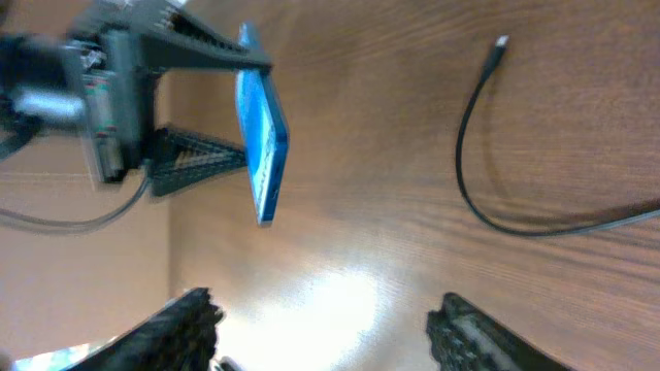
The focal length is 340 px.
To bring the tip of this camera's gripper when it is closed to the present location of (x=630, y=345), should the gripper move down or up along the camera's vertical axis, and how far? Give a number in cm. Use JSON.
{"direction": "down", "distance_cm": 5.9}

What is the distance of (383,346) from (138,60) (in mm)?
320

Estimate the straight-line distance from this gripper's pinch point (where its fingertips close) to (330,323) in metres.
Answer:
0.329

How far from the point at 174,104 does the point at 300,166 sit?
1.841 ft

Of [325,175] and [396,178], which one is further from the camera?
[325,175]

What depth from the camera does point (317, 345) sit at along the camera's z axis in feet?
1.367

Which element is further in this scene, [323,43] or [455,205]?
[323,43]

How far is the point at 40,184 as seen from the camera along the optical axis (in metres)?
0.712

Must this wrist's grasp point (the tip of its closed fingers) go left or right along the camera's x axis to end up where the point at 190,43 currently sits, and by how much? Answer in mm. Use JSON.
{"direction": "left", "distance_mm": 74}

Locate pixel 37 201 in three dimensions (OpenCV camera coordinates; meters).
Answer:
(-0.621, 0.036, 0.711)

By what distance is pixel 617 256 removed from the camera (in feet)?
0.650

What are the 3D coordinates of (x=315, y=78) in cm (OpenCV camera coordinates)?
(-1.5, -13.1, 41.5)

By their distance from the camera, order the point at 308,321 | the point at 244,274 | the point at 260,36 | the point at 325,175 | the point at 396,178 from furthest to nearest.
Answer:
1. the point at 244,274
2. the point at 260,36
3. the point at 308,321
4. the point at 325,175
5. the point at 396,178

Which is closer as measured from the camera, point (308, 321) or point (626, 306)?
point (626, 306)

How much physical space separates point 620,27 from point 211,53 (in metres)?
0.239

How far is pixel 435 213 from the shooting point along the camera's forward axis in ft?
0.951

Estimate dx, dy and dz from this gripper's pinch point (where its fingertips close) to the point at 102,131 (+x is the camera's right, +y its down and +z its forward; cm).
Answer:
(-12.9, -6.6, 9.7)

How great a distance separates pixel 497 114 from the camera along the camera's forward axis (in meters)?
0.249

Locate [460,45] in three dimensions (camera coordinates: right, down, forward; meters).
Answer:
(0.109, -0.113, 0.271)

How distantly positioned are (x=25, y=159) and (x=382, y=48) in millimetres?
779

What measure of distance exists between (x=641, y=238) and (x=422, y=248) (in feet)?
0.486

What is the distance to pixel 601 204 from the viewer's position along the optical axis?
0.667 ft

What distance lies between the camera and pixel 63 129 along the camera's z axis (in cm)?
19.1

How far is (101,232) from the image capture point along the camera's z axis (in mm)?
790

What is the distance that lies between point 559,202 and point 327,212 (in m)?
0.236

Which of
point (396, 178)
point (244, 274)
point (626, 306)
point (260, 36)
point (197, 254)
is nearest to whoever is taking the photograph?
point (626, 306)

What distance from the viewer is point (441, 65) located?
11.17 inches
